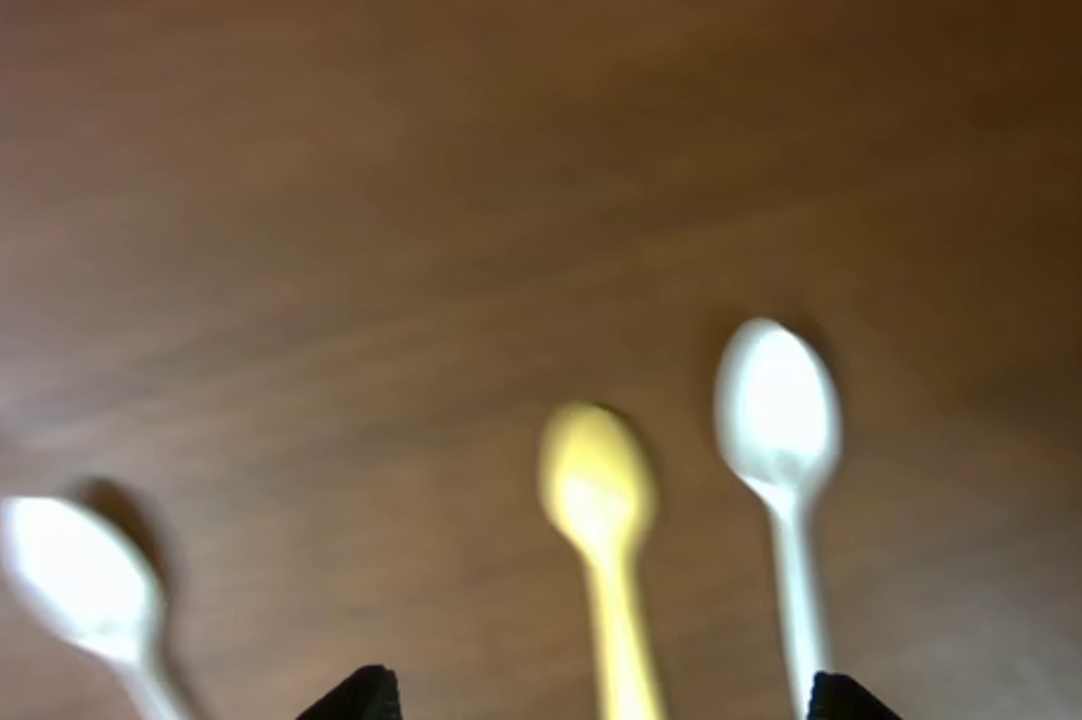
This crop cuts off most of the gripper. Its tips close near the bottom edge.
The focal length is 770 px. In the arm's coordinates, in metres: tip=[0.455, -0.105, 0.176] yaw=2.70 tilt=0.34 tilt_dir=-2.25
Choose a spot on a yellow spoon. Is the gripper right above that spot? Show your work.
Yellow spoon: at (595, 472)
Spot straight below the gripper: (562, 475)
Offset right in the image ~ 0.012 m
Offset up in the image ~ 0.001 m
Image right, in the arm's axes = (cos(yaw), sin(yaw)) = (cos(2.70), sin(2.70)) = (-0.904, 0.427)
Image up, in the arm's axes = (-sin(yaw), cos(yaw)) = (-0.427, -0.904)
Move = offset right * image right + offset up * image up = 0.012 * (-0.904, 0.427) + 0.001 * (-0.427, -0.904) = (-0.011, 0.004) m
Target = tip + move = (0.455, -0.105) + (-0.011, 0.004) = (0.444, -0.101) m
Distance to move = sqrt((-0.011)**2 + 0.004**2) = 0.012 m
Lined up (within 0.02 m)? 0.012 < 0.02, so yes
